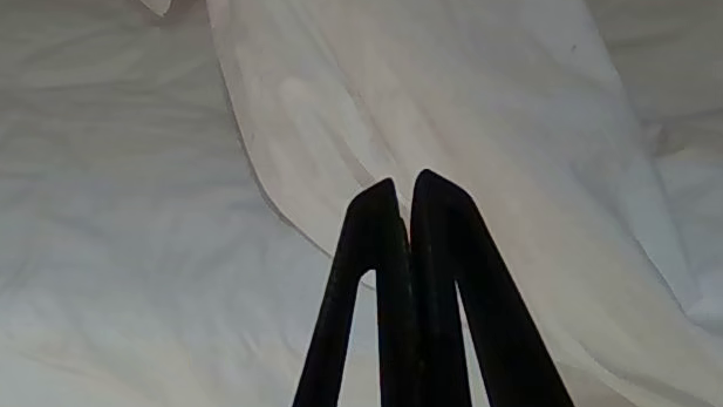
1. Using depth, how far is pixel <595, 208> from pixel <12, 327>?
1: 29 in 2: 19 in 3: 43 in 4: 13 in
4
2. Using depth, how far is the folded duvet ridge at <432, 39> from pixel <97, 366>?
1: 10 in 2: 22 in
1
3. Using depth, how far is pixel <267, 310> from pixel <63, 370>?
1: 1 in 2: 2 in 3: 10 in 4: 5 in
4
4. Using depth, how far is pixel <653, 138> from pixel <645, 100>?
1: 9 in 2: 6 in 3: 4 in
2
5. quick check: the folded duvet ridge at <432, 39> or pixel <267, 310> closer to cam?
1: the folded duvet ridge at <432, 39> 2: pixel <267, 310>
1
